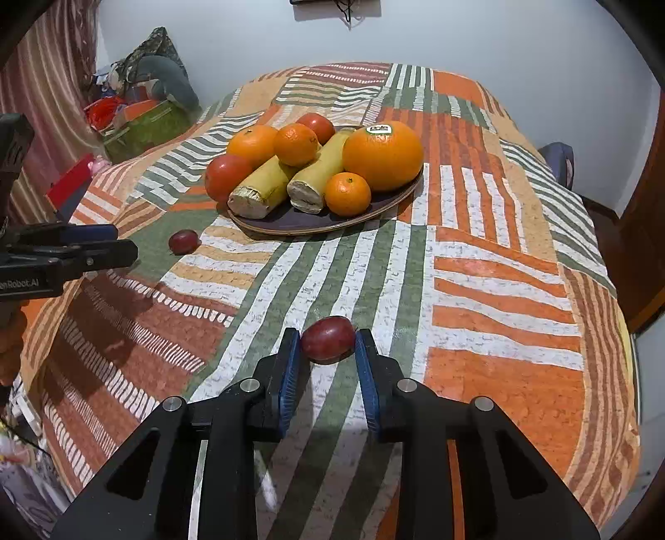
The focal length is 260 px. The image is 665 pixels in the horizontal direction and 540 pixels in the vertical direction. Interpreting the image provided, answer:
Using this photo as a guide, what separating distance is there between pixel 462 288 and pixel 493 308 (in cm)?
2.4

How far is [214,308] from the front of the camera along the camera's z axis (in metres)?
0.151

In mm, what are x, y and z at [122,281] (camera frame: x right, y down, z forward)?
(-189, 5, 186)

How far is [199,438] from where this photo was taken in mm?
64

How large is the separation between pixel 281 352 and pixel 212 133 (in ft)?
1.521

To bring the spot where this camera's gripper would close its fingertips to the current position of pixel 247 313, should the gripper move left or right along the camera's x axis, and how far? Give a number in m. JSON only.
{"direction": "left", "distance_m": 0.047}

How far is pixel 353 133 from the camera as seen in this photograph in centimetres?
18.2

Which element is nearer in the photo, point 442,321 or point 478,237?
point 442,321

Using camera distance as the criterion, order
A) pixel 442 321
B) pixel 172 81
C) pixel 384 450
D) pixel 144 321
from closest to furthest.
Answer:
pixel 384 450 < pixel 442 321 < pixel 144 321 < pixel 172 81

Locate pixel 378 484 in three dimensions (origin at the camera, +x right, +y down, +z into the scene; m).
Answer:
(0.022, 0.087, 0.079)

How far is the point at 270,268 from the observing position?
0.169 meters

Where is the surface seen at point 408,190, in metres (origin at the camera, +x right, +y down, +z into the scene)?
(0.064, -0.065, 0.182)

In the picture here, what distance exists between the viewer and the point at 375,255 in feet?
0.546

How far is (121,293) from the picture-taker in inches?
6.81

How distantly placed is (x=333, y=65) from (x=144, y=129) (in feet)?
3.926

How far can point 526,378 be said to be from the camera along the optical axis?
0.096 m

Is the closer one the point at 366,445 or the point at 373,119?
the point at 366,445

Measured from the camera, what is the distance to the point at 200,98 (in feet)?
3.916

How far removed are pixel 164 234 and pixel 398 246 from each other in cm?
22.6

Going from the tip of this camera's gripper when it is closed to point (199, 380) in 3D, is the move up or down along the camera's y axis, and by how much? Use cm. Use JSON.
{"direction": "down", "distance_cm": 1.8}

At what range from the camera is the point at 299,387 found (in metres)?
0.116

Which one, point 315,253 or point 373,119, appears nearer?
point 315,253

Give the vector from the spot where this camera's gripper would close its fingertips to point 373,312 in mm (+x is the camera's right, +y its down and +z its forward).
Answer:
(25, -17, 8)

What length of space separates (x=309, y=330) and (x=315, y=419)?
4.3cm

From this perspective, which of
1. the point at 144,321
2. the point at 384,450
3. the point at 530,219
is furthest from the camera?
the point at 530,219

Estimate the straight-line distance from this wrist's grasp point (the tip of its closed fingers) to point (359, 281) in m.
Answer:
0.047

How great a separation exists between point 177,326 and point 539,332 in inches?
8.95
